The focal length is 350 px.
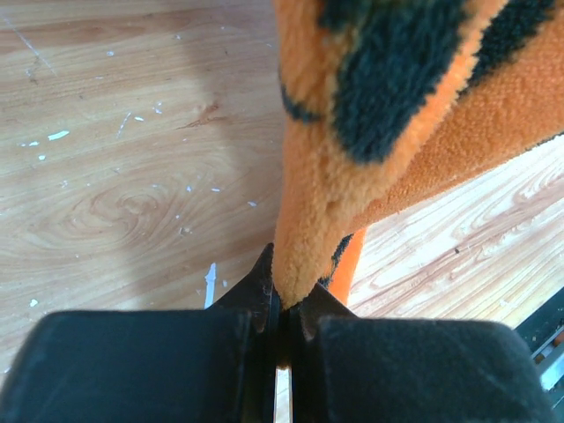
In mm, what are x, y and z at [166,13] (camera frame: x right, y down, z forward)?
(-71, -118, 200)

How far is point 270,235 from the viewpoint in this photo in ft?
0.623

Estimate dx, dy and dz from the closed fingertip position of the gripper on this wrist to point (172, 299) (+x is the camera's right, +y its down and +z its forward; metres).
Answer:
(-0.054, 0.022, 0.015)

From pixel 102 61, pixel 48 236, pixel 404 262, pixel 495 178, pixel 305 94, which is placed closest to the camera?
pixel 305 94

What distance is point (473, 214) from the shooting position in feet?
0.811

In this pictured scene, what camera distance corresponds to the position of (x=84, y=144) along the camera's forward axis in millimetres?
167

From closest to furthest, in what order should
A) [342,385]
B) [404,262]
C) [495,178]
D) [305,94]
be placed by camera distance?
[342,385] → [305,94] → [404,262] → [495,178]

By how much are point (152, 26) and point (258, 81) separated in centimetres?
6.7

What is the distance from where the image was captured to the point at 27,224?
0.151 m

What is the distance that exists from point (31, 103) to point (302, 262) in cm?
16.4

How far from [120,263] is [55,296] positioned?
29mm

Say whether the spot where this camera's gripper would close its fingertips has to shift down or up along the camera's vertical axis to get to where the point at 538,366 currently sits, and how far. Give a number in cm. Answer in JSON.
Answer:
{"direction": "down", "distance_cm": 8.9}

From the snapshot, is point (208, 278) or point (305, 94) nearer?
point (305, 94)

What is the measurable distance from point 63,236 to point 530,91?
176mm

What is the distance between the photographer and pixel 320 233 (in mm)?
76

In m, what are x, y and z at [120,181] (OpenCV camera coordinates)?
(-0.082, -0.017, 0.169)

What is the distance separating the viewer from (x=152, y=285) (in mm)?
163

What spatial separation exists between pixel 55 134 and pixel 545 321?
343mm

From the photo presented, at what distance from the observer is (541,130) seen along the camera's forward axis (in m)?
0.067

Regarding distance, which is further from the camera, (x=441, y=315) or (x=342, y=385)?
(x=441, y=315)

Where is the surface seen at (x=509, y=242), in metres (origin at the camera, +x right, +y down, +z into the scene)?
(0.166, 0.021, 0.254)

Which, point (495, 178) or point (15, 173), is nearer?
point (15, 173)

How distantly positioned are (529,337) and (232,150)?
0.246 meters

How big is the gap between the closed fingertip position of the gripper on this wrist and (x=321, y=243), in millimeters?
73

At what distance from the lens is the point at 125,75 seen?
18.2 centimetres

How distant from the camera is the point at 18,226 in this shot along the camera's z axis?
14.9 centimetres

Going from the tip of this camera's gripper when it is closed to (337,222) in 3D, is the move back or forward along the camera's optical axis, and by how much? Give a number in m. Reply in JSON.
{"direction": "back", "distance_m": 0.075}
